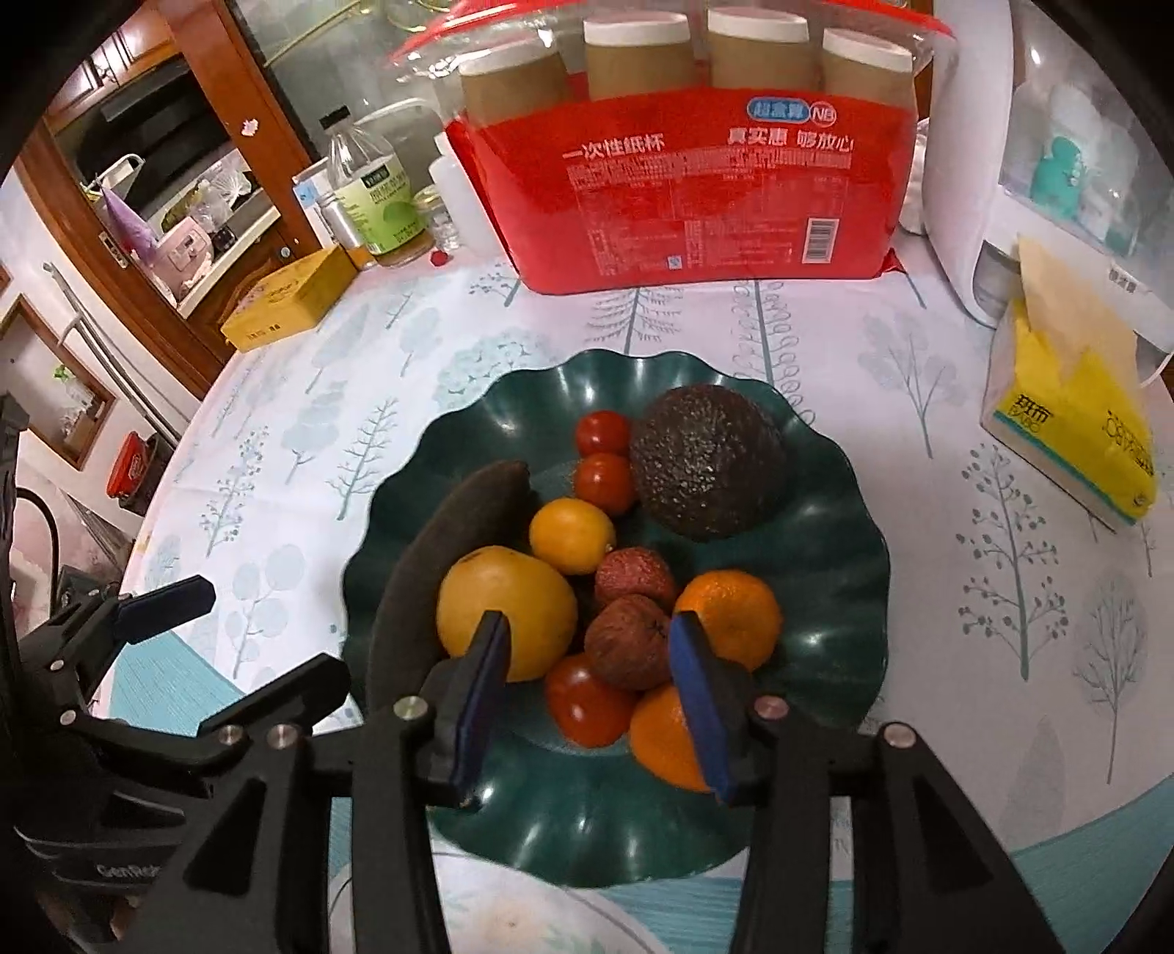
<question>How wide must the gripper open to fit around the avocado?
A) 27 mm
B) 59 mm
C) 129 mm</question>
<answer>B</answer>
<question>Depth estimate for the tomato, please.
A) 62 mm
B) 146 mm
C) 223 mm
D) 95 mm</question>
<answer>B</answer>
<question>dist the dark green wavy plate at [829, 514] to the tomato at [583, 698]?
A) 63 mm
B) 121 mm
C) 233 mm
D) 33 mm</question>
<answer>B</answer>
<question>What's the range from the camera to the avocado?
A) 273 mm
B) 48 mm
C) 153 mm
D) 86 mm</question>
<answer>C</answer>
<question>Please report the distance between the lens and the dark green wavy plate.
A) 115 mm
B) 166 mm</question>
<answer>B</answer>
